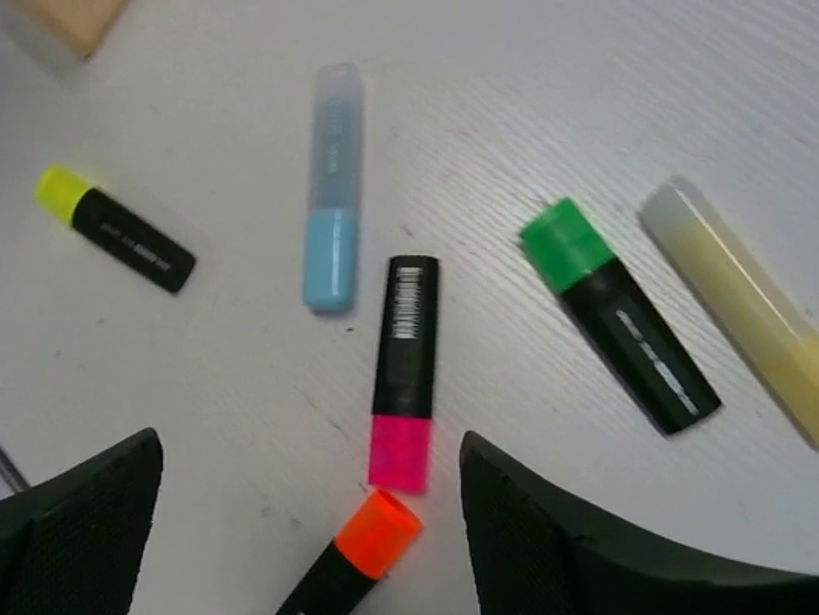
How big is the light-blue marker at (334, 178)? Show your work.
True size: about 12.7 cm
Opposite edges: (327, 313), (340, 64)
Size in pixels = sqrt((340 - 327)^2 + (313 - 64)^2) = 249 px
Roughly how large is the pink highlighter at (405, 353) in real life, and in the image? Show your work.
True size: about 10.5 cm
Opposite edges: (397, 489), (412, 256)
Size in pixels = sqrt((412 - 397)^2 + (489 - 256)^2) = 233 px
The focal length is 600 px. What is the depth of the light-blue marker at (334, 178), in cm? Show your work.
Distance from the camera = focal length * true size / size in pixels = 600 * 12.7 / 249 = 30.6 cm
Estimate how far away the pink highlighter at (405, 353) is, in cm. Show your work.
Distance from the camera = focal length * true size / size in pixels = 600 * 10.5 / 233 = 27.0 cm
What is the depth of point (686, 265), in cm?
23.9
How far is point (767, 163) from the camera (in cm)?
24.0
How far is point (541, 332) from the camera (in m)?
0.26
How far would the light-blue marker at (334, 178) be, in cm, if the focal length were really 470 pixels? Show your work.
Distance from the camera = focal length * true size / size in pixels = 470 * 12.7 / 249 = 24.0 cm
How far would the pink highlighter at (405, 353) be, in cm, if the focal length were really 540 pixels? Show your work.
Distance from the camera = focal length * true size / size in pixels = 540 * 10.5 / 233 = 24.3 cm
